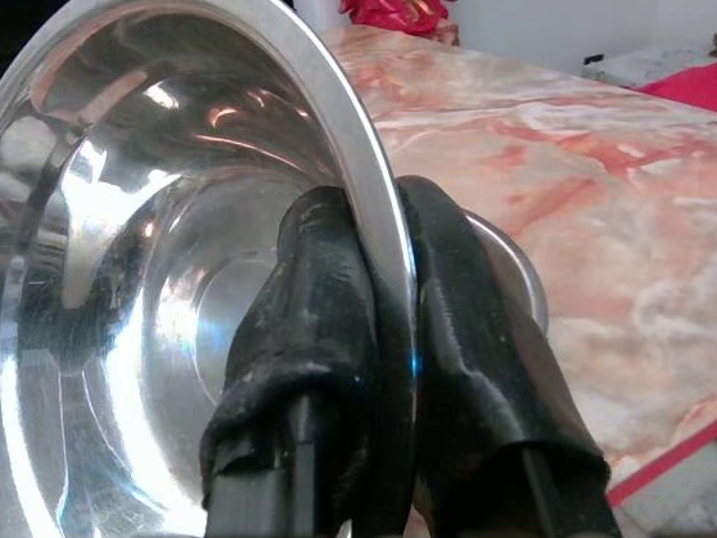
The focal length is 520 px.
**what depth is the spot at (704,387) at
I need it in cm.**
21.9 cm.

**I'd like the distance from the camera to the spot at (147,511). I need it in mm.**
I'd say 138 mm.

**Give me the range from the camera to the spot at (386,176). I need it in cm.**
Estimated at 6.6 cm.

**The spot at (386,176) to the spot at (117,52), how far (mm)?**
Best guess: 88 mm.

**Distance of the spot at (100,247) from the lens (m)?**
0.151 m.

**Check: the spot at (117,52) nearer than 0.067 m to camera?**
no

